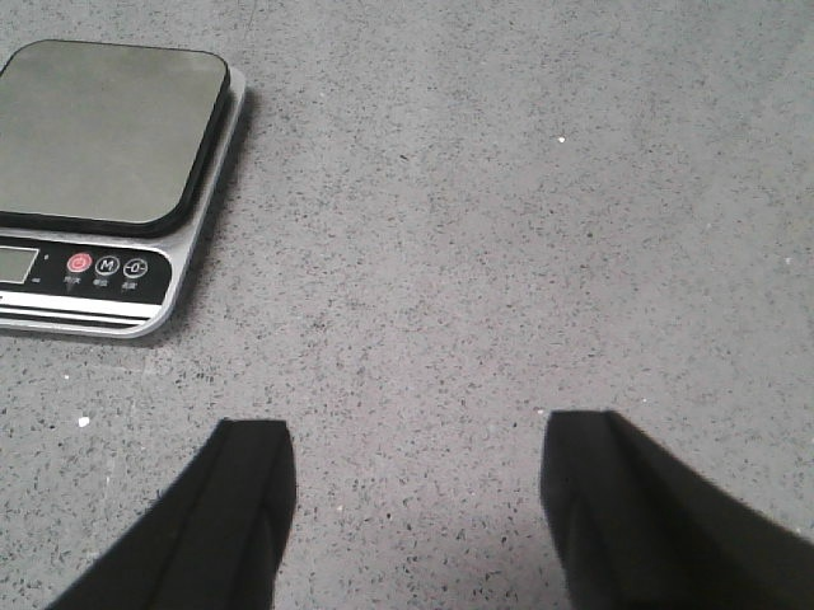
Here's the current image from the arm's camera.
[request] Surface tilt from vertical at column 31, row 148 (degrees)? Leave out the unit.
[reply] 89
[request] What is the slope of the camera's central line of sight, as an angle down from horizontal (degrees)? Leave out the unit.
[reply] 58
